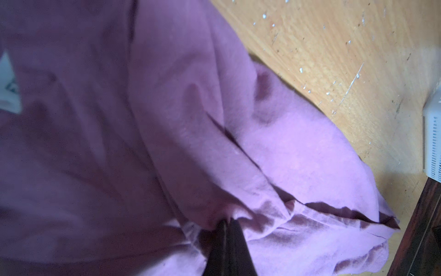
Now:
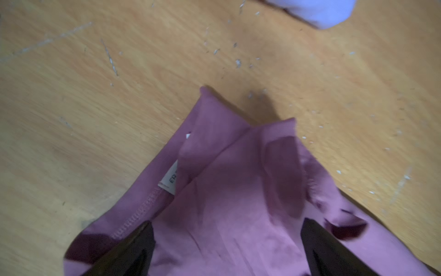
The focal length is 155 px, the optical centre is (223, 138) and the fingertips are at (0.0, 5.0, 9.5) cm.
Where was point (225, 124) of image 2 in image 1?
out of view
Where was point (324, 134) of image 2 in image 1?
[289, 14]
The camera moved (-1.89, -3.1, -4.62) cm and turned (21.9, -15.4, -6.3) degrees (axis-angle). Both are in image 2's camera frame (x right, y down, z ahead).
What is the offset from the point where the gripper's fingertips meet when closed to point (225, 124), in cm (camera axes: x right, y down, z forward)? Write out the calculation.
Match in image 1: out of view, so can't triangulate
Depth: about 14.0 cm
Right of the camera = (x - centre x) * depth / focal length = (225 - 223) * 14.0 / 155 = 0.2 cm
Down from the camera = (y - centre y) * depth / focal length = (124 - 138) * 14.0 / 155 = -1.3 cm
From the fingertips = (right, down, depth) - fingertips = (0.2, -1.3, 14.0) - (0.0, 5.0, 9.5) = (0.2, -6.3, 4.5) cm
Between the fingers? no
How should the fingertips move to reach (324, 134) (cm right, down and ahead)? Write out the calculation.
Match in image 1: (289, 14)
Lens distortion: small, but non-square pixels can throw off triangulation
Depth: about 17.3 cm
Right of the camera = (x - centre x) * depth / focal length = (324 - 223) * 17.3 / 155 = 11.3 cm
Down from the camera = (y - centre y) * depth / focal length = (134 - 138) * 17.3 / 155 = -0.4 cm
From the fingertips = (right, down, depth) - fingertips = (11.3, -0.4, 17.3) - (0.0, 5.0, 9.5) = (11.3, -5.4, 7.8) cm
Between the fingers? no
